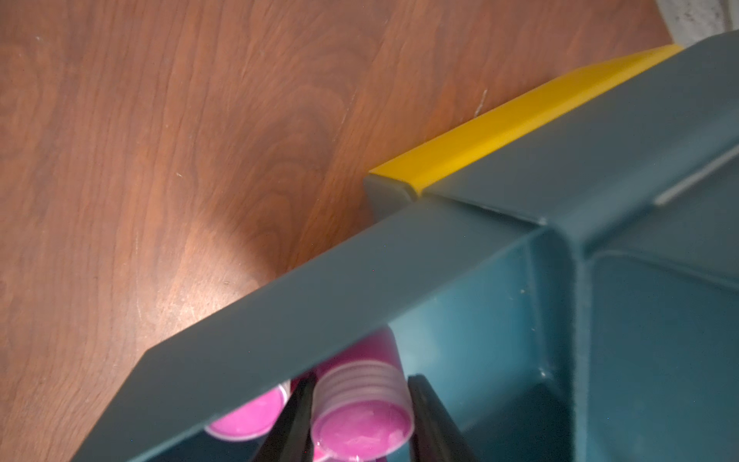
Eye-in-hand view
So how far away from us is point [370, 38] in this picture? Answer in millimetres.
169 millimetres.
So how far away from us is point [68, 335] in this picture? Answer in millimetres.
163 millimetres.
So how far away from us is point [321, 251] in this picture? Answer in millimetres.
202 millimetres.
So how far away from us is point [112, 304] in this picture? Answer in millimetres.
166 millimetres.
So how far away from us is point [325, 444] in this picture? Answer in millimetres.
73 millimetres.
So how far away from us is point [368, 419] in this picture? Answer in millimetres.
72 millimetres.
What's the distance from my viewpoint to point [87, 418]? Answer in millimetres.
182 millimetres.
